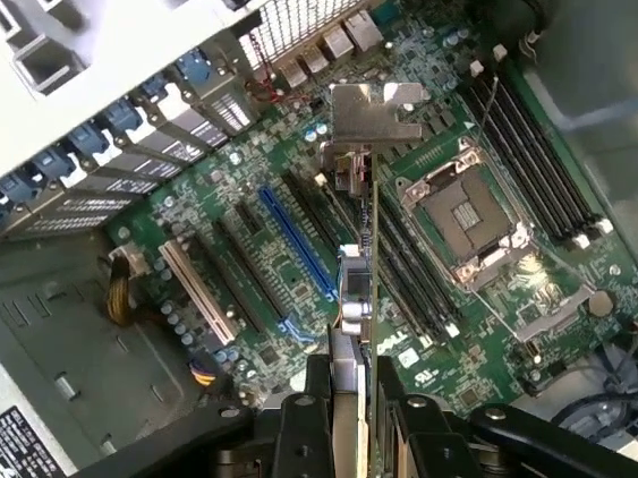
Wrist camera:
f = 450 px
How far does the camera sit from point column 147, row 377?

Roughly 283 millimeters.

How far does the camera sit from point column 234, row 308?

Roughly 330 millimeters.

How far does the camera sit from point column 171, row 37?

Roughly 175 millimeters.

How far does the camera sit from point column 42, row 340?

Roughly 220 millimeters.

